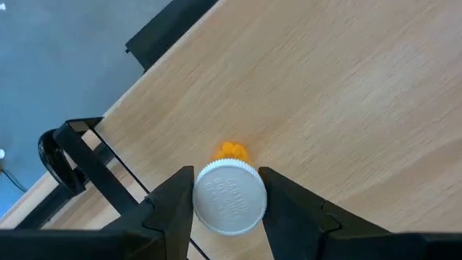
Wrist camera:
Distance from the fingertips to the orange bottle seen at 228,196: 20mm.
